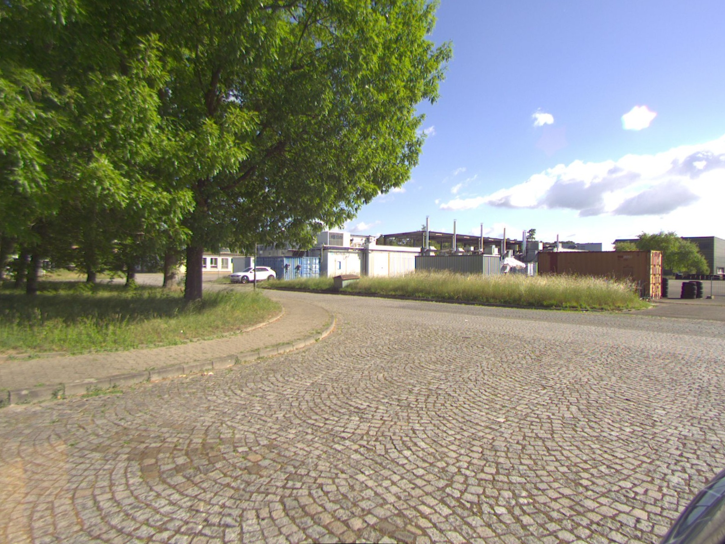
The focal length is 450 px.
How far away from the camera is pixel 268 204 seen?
12747mm

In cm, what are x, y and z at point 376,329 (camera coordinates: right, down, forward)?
(36, 140, 1136)

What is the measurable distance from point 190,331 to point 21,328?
270 centimetres

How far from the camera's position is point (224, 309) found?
11833mm

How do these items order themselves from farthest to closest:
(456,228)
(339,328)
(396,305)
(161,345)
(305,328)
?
(456,228)
(396,305)
(339,328)
(305,328)
(161,345)

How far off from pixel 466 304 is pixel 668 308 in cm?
810

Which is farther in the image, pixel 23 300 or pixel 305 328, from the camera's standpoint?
pixel 23 300

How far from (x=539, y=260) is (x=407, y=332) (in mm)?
19707

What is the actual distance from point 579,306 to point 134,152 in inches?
718

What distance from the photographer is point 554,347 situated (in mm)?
8787

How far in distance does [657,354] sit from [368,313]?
925 centimetres

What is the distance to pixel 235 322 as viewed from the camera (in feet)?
33.9

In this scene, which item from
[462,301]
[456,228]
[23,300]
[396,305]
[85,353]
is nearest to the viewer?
[85,353]

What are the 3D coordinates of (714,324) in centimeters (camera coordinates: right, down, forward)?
(1016, 147, 1320)

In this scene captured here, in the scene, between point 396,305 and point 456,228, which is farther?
point 456,228

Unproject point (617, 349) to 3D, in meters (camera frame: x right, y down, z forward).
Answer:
(4.84, 1.42, 8.63)

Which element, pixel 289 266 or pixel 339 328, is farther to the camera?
pixel 289 266

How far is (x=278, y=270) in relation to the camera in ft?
156

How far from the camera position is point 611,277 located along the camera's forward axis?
25045mm

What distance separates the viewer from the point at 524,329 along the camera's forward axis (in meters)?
11.3

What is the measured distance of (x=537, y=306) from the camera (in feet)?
65.1

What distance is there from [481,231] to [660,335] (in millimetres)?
69420

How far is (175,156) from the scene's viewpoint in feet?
22.6
